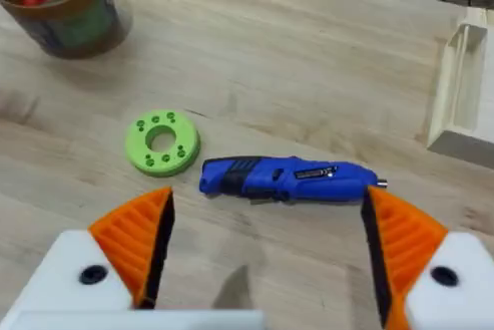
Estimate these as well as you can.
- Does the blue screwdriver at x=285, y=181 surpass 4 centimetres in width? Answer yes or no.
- yes
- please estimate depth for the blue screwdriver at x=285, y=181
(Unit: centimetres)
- approx. 41.0 centimetres
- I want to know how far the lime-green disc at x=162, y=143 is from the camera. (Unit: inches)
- approx. 18.5 inches
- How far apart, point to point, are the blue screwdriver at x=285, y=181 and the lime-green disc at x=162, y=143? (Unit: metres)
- approx. 0.171 metres
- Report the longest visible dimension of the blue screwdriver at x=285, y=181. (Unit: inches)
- approx. 8.5 inches
